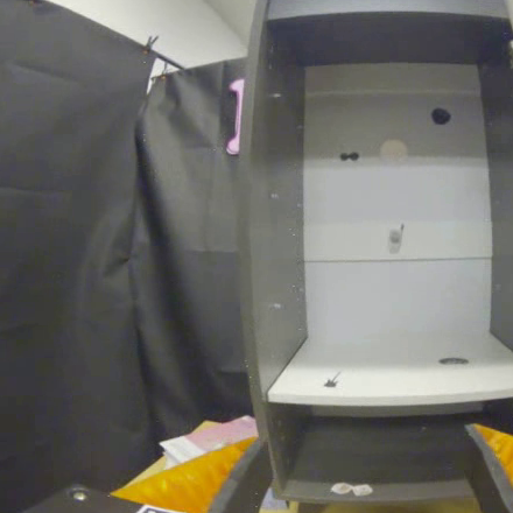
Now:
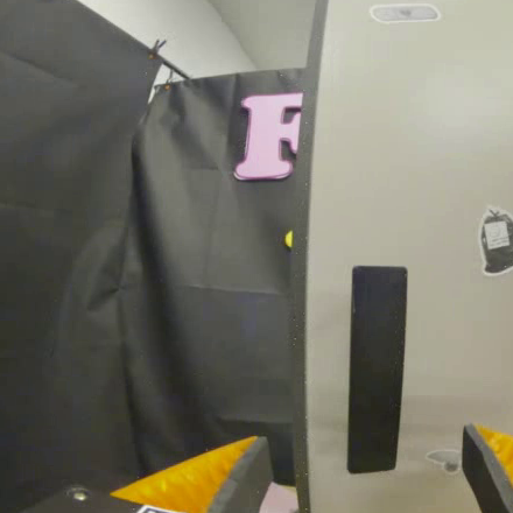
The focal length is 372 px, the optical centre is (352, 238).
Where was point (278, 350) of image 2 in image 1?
hidden
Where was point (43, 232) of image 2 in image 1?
[61, 211]
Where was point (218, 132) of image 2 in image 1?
[211, 114]
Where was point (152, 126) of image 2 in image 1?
[151, 113]
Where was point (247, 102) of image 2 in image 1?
[235, 85]
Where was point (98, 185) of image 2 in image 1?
[107, 169]
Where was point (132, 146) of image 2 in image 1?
[135, 132]
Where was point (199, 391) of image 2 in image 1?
[204, 344]
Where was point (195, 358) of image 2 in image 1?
[198, 314]
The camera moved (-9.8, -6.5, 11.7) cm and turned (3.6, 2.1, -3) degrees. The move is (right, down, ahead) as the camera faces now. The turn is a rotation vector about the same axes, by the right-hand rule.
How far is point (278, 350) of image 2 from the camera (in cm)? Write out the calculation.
In image 1: hidden, so can't triangulate
Depth by eye ≈ 91.2 cm
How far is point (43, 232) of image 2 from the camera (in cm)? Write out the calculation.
In image 1: (61, 211)
Lens distortion: too large to triangulate
Depth by eye ≈ 69.4 cm
